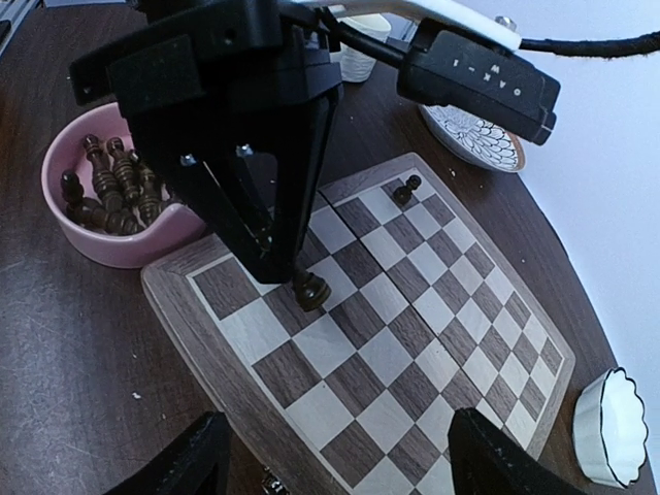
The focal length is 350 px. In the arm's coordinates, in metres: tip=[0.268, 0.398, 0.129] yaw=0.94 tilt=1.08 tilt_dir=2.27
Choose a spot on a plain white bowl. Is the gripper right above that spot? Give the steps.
Plain white bowl: at (611, 432)
Where the gripper would land: (270, 444)
Offset right in the image: about 0.405 m
Offset up in the image: about -0.030 m (as if seen from straight overhead; perspective puts the point's pixel above the landing spot)
Image right, in the arm's axes = (cos(yaw), sin(yaw)) = (cos(0.94), sin(0.94)) = (0.590, 0.808)
Image up, in the arm's axes = (-sin(yaw), cos(yaw)) = (-0.808, 0.590)
Move = offset right * image right + offset up * image up = 0.405 * (0.590, 0.808) + (-0.030) * (-0.808, 0.590) = (0.263, 0.310) m
New position = tip + move = (0.268, 0.398) + (0.263, 0.310) = (0.531, 0.708) m
Distance to move = sqrt(0.263^2 + 0.310^2) = 0.407 m
Lined up (within 0.02 m)? 0.407 >= 0.02, so no
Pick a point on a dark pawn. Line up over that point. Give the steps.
Dark pawn: at (402, 195)
Where the gripper would land: (270, 444)
Offset right in the image: about 0.097 m
Offset up in the image: about 0.198 m
Image right, in the arm's axes = (cos(yaw), sin(yaw)) = (cos(0.94), sin(0.94)) = (0.590, 0.808)
Image up, in the arm's axes = (-sin(yaw), cos(yaw)) = (-0.808, 0.590)
Move = offset right * image right + offset up * image up = 0.097 * (0.590, 0.808) + 0.198 * (-0.808, 0.590) = (-0.103, 0.195) m
New position = tip + move = (0.268, 0.398) + (-0.103, 0.195) = (0.165, 0.593) m
Distance to move = sqrt((-0.103)^2 + 0.195^2) = 0.221 m
Lined up before the move (within 0.02 m)? 0.221 >= 0.02, so no
